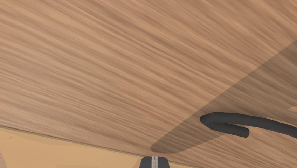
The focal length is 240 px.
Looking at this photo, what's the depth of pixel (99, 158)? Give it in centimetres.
13.1 centimetres.
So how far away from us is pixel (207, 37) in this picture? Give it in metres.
0.062 metres.
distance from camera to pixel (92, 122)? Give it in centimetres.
10.2 centimetres.
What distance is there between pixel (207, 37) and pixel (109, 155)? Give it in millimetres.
89 millimetres.
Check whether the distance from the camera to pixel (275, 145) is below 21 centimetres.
Yep.
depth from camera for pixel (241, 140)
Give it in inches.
4.1 inches.
